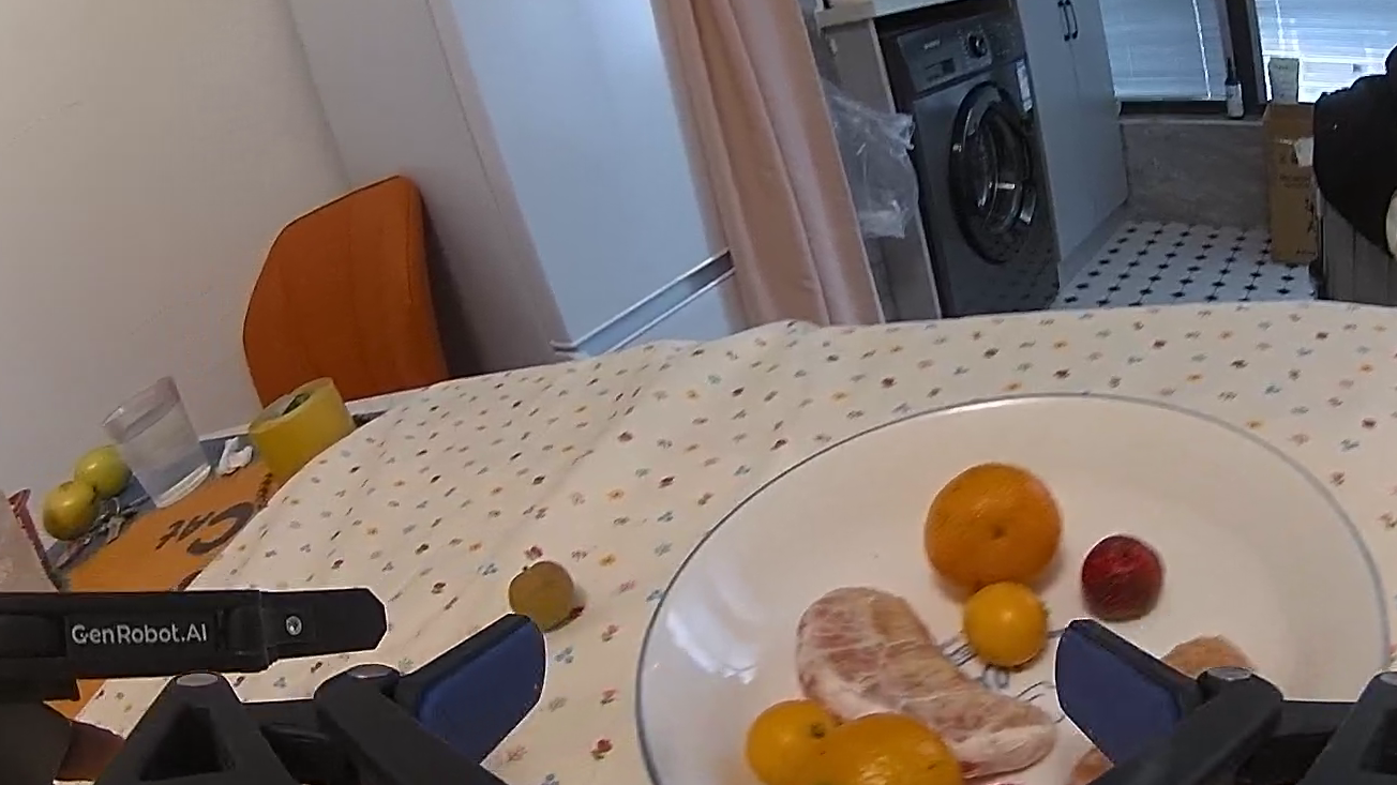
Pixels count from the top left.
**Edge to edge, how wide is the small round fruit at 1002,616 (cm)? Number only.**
2.4

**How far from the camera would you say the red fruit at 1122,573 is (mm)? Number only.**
216

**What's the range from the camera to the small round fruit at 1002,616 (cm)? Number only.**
21.6

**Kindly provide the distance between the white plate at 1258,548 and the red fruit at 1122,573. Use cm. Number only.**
4.4

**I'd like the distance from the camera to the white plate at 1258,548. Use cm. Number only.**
20.8

